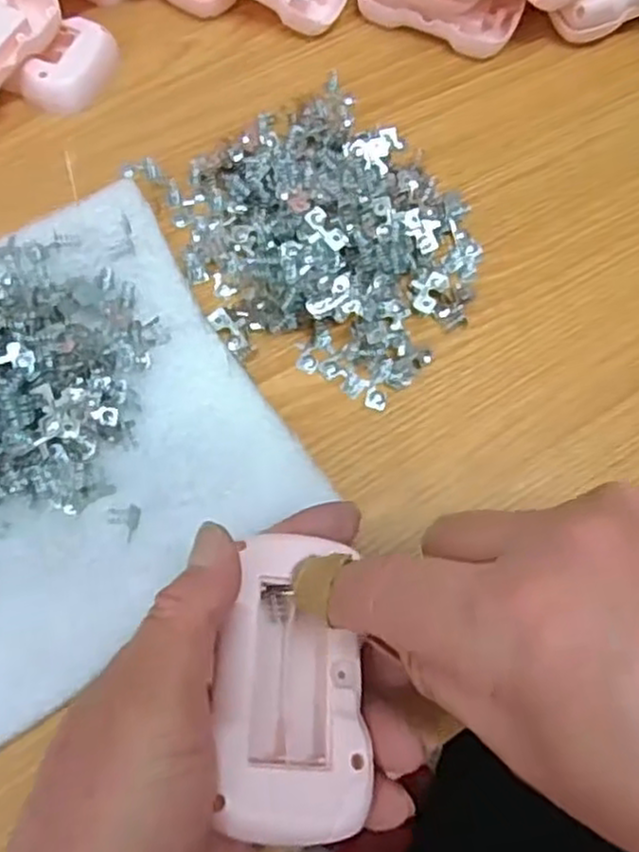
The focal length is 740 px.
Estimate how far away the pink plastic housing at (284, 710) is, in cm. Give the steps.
Endpoints: (289, 533), (295, 848)
Actual size ~ 9.8 cm
Size in the image = sqrt((295 - 289)**2 + (848 - 533)**2) = 315 px
Distance = focal length * actual size / size in the image = 740 * 9.8 / 315 = 23.0 cm
